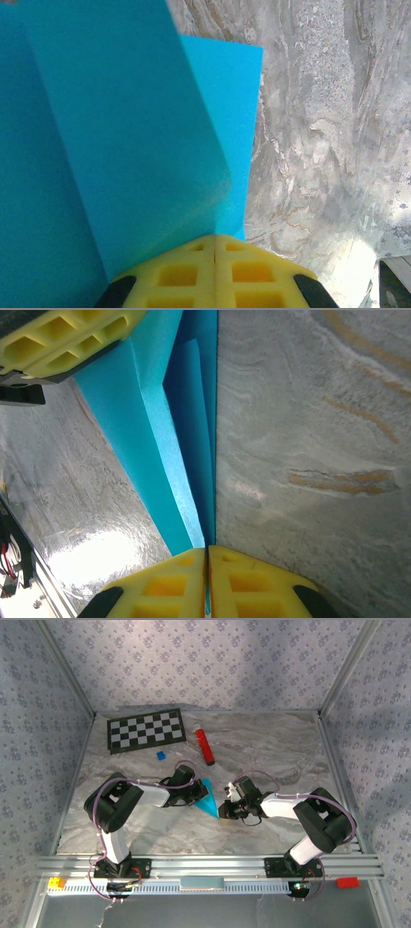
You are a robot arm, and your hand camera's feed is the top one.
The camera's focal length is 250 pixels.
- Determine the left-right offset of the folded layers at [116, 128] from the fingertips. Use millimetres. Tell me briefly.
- About 22 millimeters left, I think.
